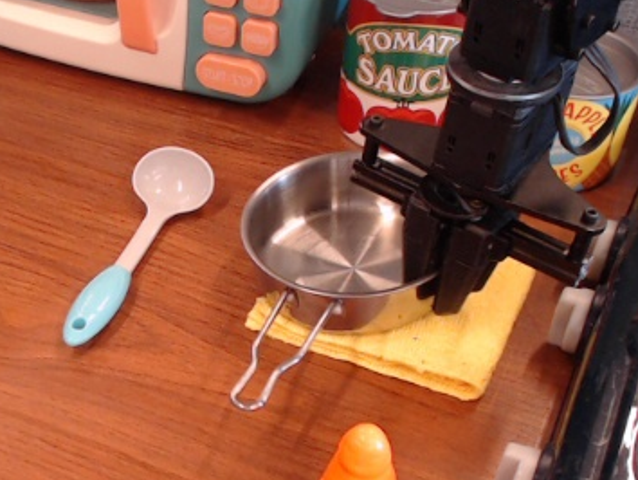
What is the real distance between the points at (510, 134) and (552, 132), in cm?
4.2
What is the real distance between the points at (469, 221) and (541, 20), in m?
0.092
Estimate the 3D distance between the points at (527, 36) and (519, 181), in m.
0.066
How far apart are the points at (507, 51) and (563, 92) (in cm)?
4.8
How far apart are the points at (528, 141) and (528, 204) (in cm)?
2.4
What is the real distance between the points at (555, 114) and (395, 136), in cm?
6.0
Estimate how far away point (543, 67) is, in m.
0.381
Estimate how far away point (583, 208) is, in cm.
40.5
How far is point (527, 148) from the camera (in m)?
0.411
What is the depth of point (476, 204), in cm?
43.5
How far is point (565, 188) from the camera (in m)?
0.414
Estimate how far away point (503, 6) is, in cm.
36.8
